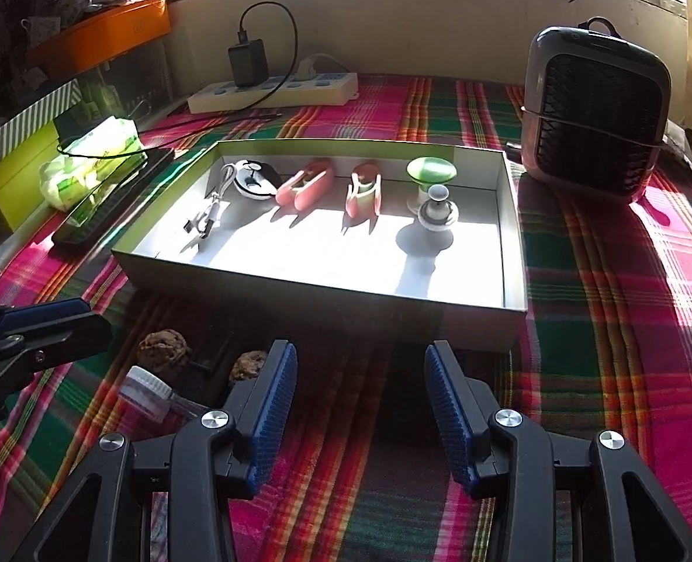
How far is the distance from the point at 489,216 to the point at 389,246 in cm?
7.7

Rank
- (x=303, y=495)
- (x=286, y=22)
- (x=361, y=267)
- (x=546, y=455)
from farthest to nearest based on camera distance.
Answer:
(x=286, y=22), (x=361, y=267), (x=303, y=495), (x=546, y=455)

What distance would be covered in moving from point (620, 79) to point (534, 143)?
3.55 inches

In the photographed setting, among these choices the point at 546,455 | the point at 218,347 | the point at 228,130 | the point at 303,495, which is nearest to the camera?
the point at 546,455

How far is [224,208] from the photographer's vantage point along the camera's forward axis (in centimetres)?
27.4

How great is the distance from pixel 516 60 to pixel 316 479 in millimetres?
570

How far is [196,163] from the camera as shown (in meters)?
0.267

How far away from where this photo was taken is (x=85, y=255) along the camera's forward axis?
0.865 ft

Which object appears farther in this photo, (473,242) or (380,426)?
(473,242)

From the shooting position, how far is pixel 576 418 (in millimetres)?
136

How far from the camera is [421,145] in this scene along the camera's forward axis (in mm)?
247

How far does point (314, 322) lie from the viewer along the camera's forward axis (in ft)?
0.602

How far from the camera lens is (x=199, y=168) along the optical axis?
0.894ft

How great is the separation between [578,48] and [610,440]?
0.245m

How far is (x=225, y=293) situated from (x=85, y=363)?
116mm

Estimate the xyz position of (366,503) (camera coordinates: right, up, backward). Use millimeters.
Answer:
(8, -92, -129)

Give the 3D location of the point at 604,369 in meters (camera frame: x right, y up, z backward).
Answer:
(0.135, -0.049, -0.150)

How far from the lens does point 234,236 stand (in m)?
0.249

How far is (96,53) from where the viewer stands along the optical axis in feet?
1.166

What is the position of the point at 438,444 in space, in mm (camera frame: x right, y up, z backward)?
(40, -72, -143)

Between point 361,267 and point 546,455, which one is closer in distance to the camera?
point 546,455

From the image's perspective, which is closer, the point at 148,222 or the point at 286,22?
the point at 148,222

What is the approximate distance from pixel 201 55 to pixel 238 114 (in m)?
0.237
